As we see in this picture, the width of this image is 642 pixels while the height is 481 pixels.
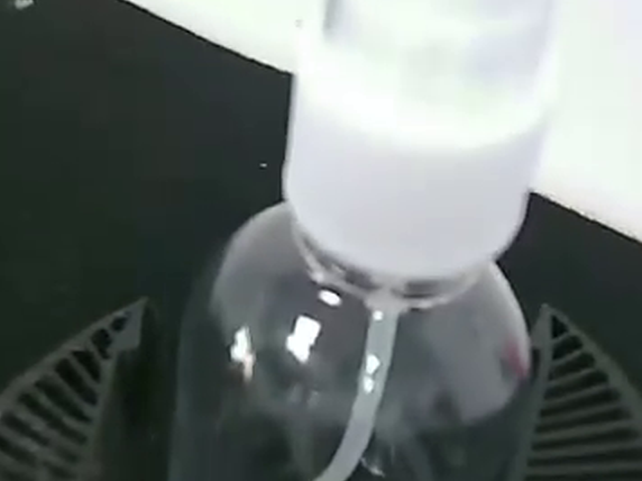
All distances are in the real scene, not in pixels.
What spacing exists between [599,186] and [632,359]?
70 millimetres

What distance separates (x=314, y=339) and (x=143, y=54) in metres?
0.203

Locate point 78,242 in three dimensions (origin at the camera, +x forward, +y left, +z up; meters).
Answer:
(0.219, 0.066, -0.001)

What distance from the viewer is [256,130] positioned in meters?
0.260

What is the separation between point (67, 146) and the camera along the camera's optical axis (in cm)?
24.2

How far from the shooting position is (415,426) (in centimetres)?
10.1

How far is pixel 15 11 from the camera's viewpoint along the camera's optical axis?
280 millimetres

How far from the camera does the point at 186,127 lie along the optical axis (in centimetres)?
25.6

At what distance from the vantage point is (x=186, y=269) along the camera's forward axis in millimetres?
219

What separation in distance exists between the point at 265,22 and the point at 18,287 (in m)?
0.142

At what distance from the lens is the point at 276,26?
11.63 inches

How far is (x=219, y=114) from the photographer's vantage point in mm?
262

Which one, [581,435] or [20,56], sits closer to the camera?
[581,435]

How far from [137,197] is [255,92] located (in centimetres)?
6.2

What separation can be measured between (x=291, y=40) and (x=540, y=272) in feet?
0.398

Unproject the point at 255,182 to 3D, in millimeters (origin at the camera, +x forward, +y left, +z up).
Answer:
(245, 20, 17)

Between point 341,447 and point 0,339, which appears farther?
point 0,339

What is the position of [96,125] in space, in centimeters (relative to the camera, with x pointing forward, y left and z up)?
(25.1, 7.0, 3.6)

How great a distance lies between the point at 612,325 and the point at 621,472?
0.466ft

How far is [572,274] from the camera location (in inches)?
9.62

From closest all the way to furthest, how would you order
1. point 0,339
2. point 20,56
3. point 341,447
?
point 341,447
point 0,339
point 20,56

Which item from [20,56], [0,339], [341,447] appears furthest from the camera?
[20,56]
